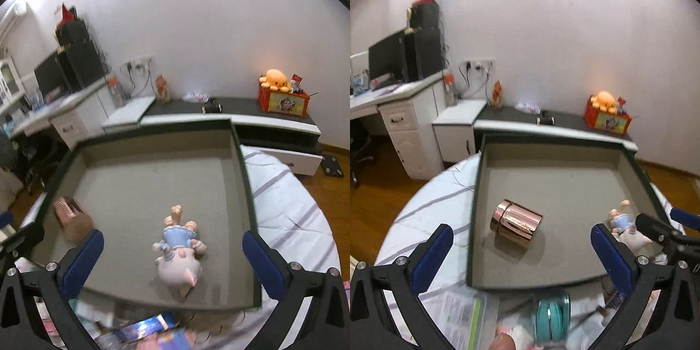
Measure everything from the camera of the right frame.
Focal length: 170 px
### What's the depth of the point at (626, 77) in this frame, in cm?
98.1 cm

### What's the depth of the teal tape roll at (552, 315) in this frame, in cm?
11.0 cm

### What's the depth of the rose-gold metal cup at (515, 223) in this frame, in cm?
17.5 cm

